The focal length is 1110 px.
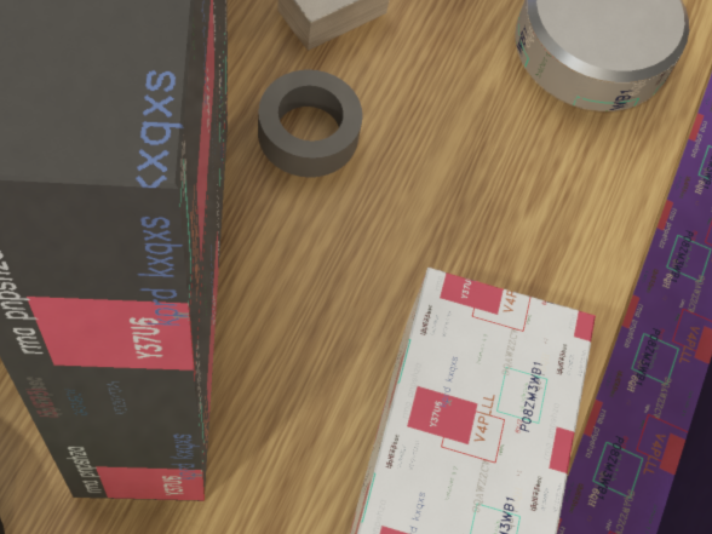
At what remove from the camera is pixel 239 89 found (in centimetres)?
56.5

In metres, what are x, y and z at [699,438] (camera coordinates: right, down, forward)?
(0.436, 0.218, 1.432)

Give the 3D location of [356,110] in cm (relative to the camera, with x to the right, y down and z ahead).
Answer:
(0.0, -7.7, 54.4)

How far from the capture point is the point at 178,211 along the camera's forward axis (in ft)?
0.78

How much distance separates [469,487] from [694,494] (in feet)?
3.33

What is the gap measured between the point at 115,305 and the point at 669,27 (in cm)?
38.2

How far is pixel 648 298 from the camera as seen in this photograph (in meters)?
1.58

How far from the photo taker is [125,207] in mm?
235

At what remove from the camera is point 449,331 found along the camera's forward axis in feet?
1.46

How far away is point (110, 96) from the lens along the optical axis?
0.23 metres

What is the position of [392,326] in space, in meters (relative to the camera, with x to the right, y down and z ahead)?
(0.017, 0.027, 0.519)

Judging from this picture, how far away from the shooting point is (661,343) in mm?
1551

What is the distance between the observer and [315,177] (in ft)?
1.80

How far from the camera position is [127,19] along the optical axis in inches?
9.57
